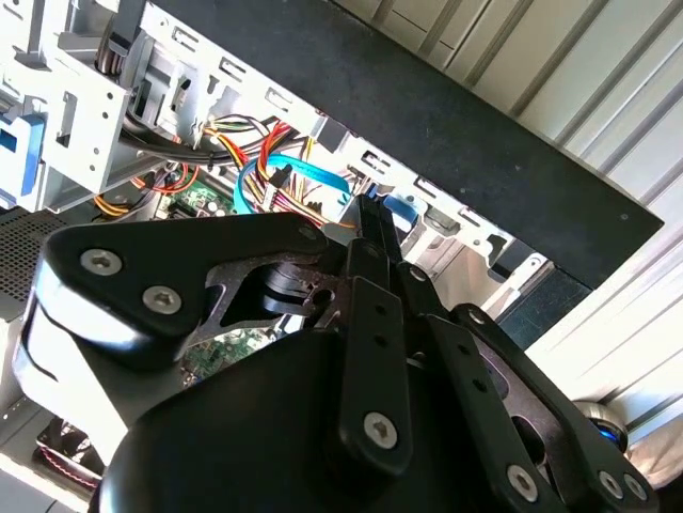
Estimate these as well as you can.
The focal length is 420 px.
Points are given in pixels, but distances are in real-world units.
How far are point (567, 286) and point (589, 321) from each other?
236mm
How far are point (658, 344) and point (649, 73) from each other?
226mm
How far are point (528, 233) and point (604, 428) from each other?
325mm
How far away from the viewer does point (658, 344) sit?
361mm
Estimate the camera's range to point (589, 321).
367mm
